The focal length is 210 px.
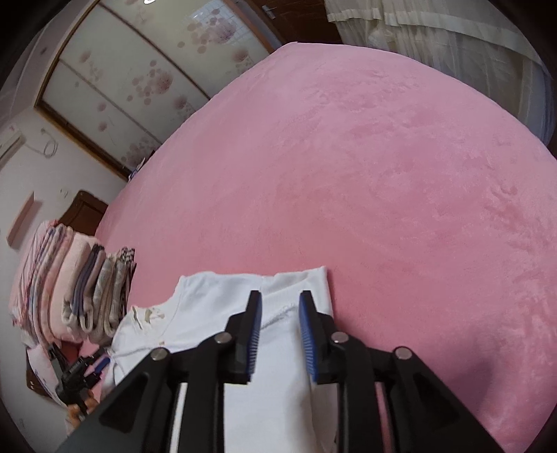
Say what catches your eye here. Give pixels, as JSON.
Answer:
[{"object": "curtain", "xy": [435, 38]}]

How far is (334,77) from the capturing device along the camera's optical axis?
0.314 m

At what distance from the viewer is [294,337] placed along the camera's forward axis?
0.503 feet

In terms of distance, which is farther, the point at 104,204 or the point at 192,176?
the point at 104,204

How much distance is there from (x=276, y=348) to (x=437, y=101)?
1.077 feet

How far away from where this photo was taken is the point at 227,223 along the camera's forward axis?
279 mm

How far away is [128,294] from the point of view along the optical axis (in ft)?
1.385

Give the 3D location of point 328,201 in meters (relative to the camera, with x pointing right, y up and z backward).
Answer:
(0.047, 0.038, -0.198)

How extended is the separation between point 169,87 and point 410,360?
2.208 meters

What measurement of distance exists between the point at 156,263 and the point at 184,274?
0.137m

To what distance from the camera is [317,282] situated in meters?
0.164

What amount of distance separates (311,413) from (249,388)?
6.2 centimetres

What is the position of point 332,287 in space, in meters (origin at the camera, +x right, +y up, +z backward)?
(0.041, -0.036, -0.159)

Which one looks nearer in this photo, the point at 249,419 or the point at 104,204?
the point at 249,419

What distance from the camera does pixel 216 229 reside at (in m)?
0.289

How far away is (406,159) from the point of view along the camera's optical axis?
6.53 inches

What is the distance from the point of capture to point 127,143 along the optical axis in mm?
1682

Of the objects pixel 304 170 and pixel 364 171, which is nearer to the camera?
pixel 364 171
